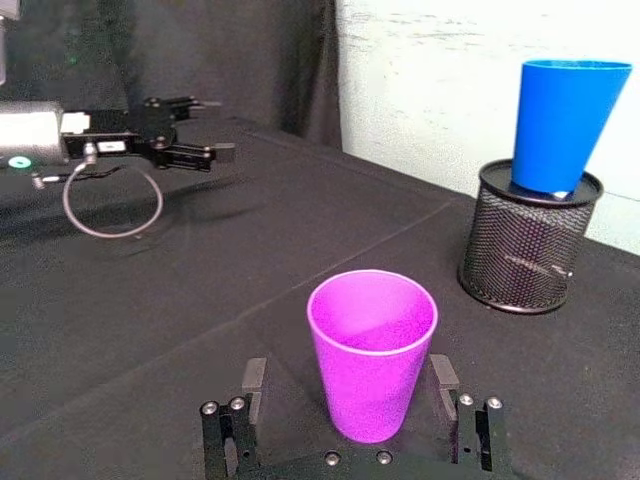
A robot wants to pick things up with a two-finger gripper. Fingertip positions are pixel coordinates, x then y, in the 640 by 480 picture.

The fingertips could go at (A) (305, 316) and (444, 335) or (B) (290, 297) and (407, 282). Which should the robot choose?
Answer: A

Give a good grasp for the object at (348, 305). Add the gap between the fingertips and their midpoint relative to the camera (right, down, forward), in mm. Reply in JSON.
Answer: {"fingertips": [[290, 342], [450, 357]], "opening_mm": 84, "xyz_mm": [26, 58, 208]}

